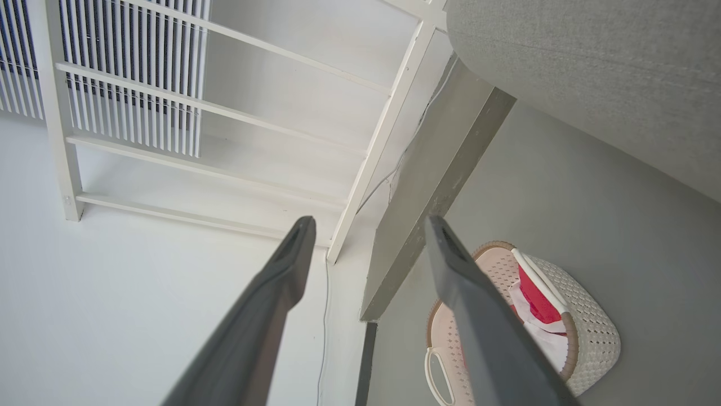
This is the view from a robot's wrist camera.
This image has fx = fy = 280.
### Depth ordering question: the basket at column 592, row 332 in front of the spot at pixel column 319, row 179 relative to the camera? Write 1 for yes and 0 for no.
1

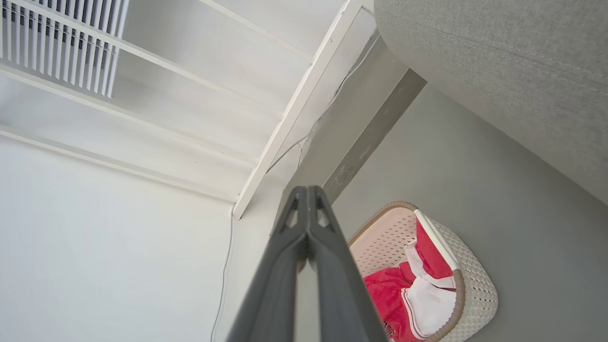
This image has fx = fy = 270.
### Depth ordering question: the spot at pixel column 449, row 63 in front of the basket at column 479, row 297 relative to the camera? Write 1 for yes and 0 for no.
1

